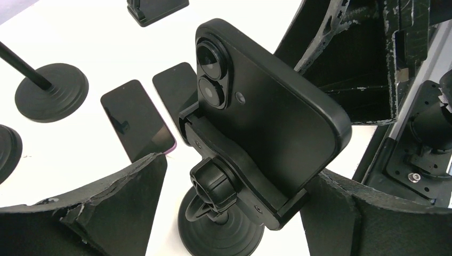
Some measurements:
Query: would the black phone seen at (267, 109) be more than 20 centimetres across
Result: No
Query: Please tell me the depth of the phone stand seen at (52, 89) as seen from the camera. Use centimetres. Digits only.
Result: 37.8
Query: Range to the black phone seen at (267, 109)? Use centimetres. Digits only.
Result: 8.0
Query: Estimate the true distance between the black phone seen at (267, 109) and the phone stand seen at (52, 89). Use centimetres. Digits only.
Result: 43.1
